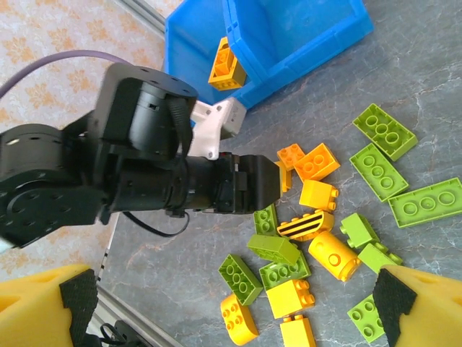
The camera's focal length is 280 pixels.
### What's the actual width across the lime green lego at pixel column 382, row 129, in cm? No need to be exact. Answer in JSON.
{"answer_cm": 3}

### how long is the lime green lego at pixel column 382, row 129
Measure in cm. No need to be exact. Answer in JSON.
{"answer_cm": 7}

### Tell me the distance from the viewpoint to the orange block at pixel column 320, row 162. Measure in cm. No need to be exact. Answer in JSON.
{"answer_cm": 36}

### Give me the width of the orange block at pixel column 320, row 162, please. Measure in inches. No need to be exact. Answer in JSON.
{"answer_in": 2}

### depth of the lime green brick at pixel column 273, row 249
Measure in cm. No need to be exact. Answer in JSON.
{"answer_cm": 33}

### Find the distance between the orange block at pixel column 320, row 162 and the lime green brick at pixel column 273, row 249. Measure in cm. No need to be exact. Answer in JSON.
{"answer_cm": 12}

